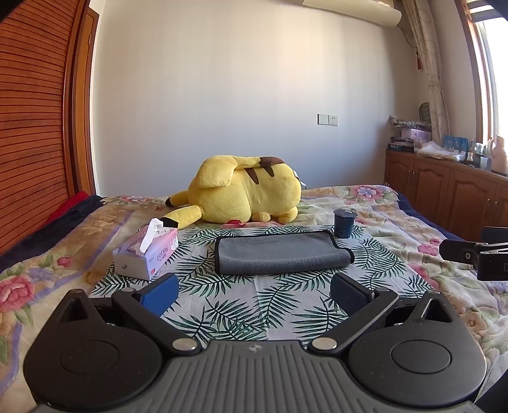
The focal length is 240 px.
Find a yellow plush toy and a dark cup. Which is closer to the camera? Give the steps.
Yellow plush toy: pixel (230, 187), depth ≈ 72.8 cm
Dark cup: pixel (344, 218), depth ≈ 59.4 cm
Depths: 59.4 < 72.8
Closer: dark cup
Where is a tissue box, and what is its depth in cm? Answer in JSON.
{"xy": [129, 264], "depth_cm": 40.6}
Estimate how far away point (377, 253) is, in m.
0.531
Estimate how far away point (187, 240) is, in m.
0.579
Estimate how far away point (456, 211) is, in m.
1.045
